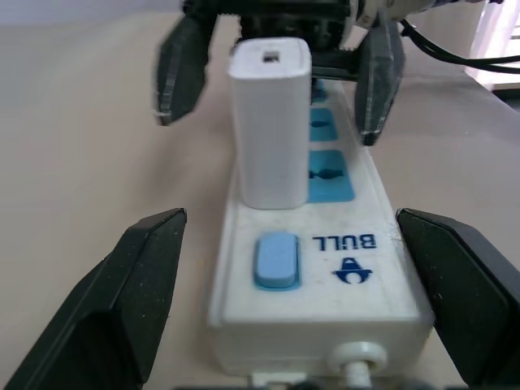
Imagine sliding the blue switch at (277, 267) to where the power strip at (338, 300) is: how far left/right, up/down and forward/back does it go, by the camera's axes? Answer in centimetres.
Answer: 1.6 centimetres right, 0.7 centimetres down and 0.6 centimetres back
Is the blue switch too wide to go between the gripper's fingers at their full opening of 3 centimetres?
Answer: no
